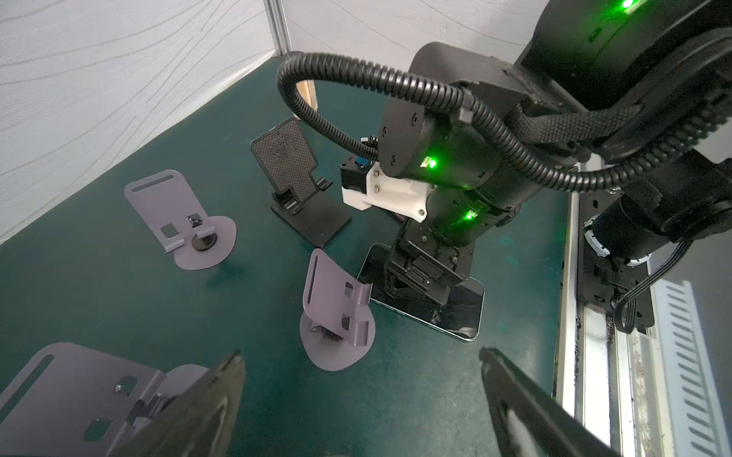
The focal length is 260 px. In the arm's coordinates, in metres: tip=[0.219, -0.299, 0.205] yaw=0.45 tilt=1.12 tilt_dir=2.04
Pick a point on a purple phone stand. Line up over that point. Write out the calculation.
Purple phone stand: pixel (336, 321)
Where the gripper would land: (366, 406)
Error right in the image ≈ -0.024 m
Error up in the image ≈ 0.054 m
Image right, in the arm's axes = (cos(yaw), sin(yaw)) = (cos(0.45), sin(0.45)) = (0.900, 0.435)
Image up, in the arm's axes = (-sin(yaw), cos(yaw)) = (-0.435, 0.900)
Move = error right × image right + error up × image up = -0.024 × (0.900, 0.435) + 0.054 × (-0.435, 0.900) = (-0.045, 0.038) m
New position = tip + move = (0.219, -0.299) + (-0.045, 0.038) = (0.174, -0.261) m
Length of the move = √((-0.045)² + 0.038²) = 0.059 m
Lined up before moving (within 0.02 m)? 0.059 ≥ 0.02, so no
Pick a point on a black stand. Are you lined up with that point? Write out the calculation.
Black stand: pixel (283, 153)
Where the gripper would land: (366, 406)
Error right in the image ≈ -0.092 m
Error up in the image ≈ 0.232 m
Image right, in the arm's axes = (cos(yaw), sin(yaw)) = (cos(0.45), sin(0.45)) = (0.900, 0.435)
Image up, in the arm's axes = (-sin(yaw), cos(yaw)) = (-0.435, 0.900)
Move = error right × image right + error up × image up = -0.092 × (0.900, 0.435) + 0.232 × (-0.435, 0.900) = (-0.184, 0.169) m
New position = tip + move = (0.219, -0.299) + (-0.184, 0.169) = (0.035, -0.130) m
Length of the move = √((-0.184)² + 0.169²) = 0.250 m
Lined up (within 0.02 m)? 0.250 ≥ 0.02, so no
